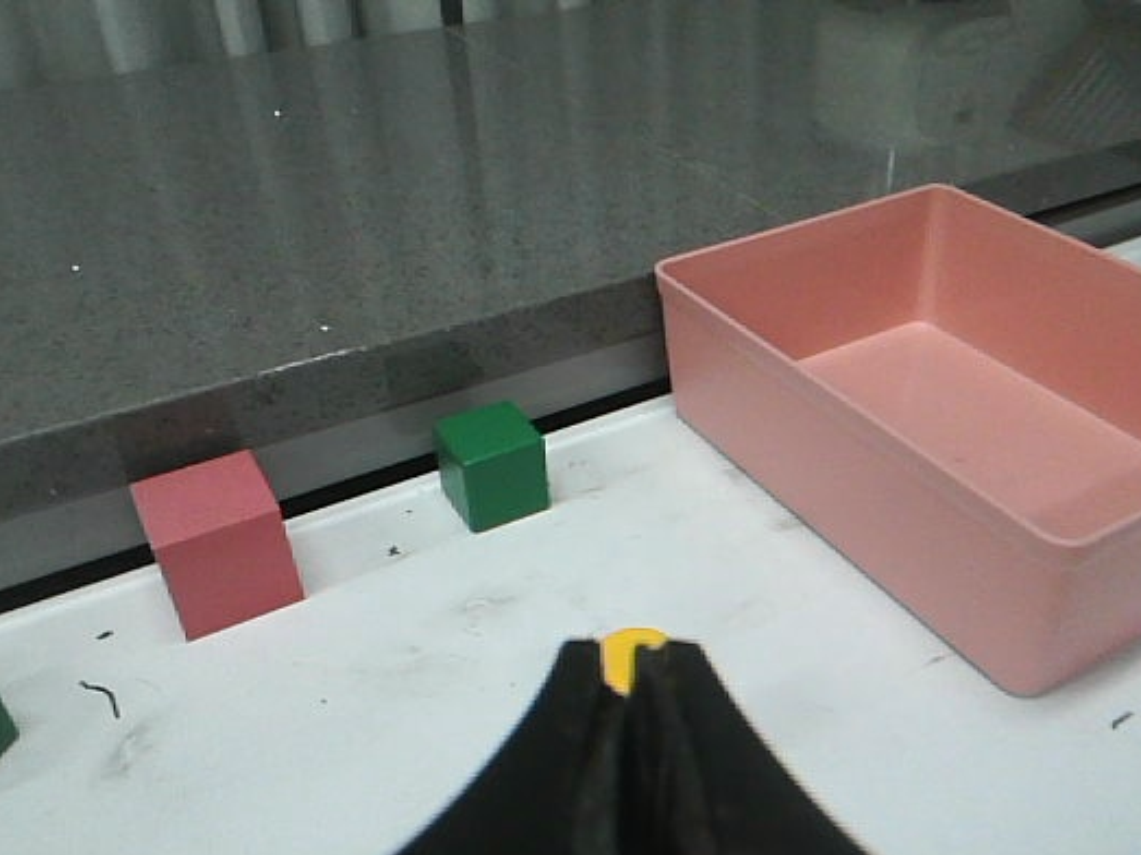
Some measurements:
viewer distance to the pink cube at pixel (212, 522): 510 millimetres
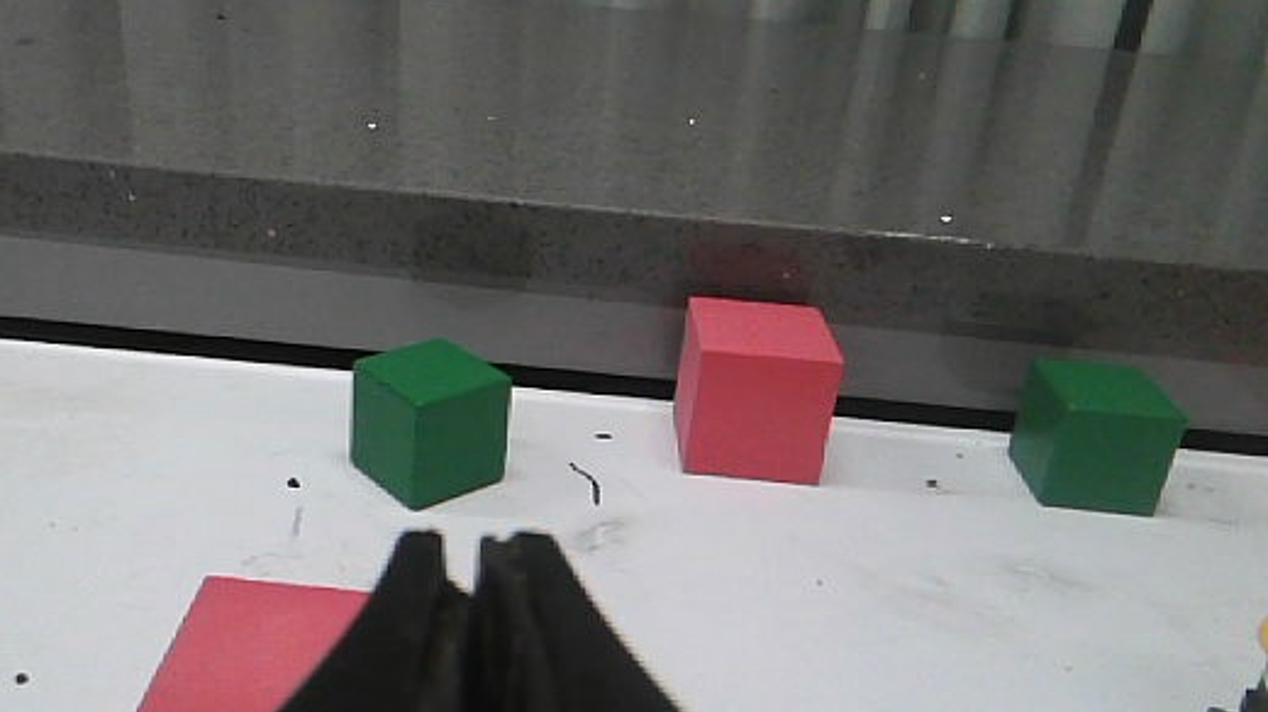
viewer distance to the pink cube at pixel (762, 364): 497 millimetres
